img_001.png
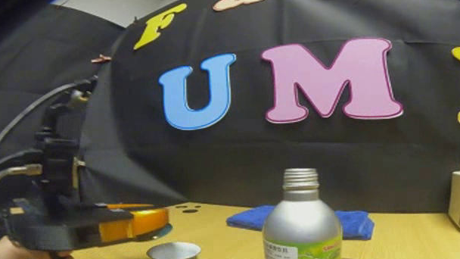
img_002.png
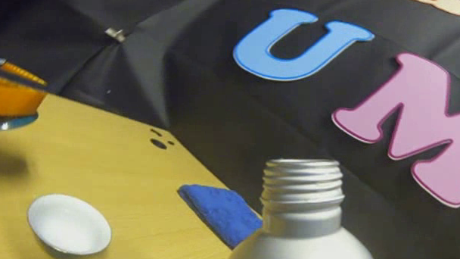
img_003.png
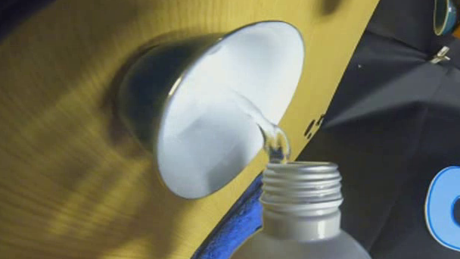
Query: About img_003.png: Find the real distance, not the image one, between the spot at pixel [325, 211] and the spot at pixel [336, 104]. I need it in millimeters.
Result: ~557mm
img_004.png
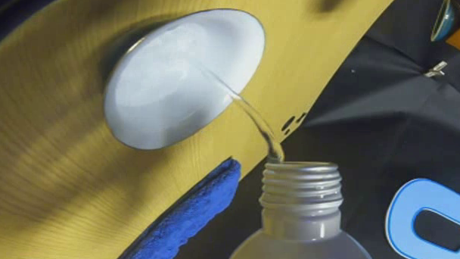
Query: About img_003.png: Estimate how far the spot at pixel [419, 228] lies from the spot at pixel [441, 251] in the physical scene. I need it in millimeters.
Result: About 83mm, straight-line.
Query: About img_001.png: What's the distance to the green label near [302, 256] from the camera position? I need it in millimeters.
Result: About 136mm.
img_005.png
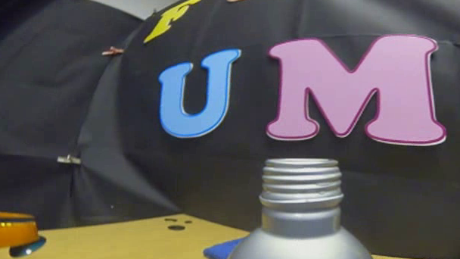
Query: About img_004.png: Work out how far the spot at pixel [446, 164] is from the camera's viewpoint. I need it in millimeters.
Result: It's roughly 444mm from the lens.
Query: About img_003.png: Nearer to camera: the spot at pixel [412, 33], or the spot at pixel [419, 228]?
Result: The spot at pixel [419, 228] is closer to the camera.
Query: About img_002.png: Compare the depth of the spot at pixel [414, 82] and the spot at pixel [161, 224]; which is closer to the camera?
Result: The spot at pixel [161, 224] is closer.
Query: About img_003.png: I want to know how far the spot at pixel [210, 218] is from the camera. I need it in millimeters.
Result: The camera is 320mm from the spot at pixel [210, 218].
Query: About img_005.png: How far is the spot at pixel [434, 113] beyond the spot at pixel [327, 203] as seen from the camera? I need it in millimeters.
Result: 257mm behind.
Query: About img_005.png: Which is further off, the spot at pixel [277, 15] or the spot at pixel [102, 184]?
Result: The spot at pixel [102, 184] is more distant.
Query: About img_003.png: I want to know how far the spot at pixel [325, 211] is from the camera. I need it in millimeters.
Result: The spot at pixel [325, 211] sits about 73mm away.
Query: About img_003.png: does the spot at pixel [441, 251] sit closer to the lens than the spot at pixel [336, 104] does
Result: Yes
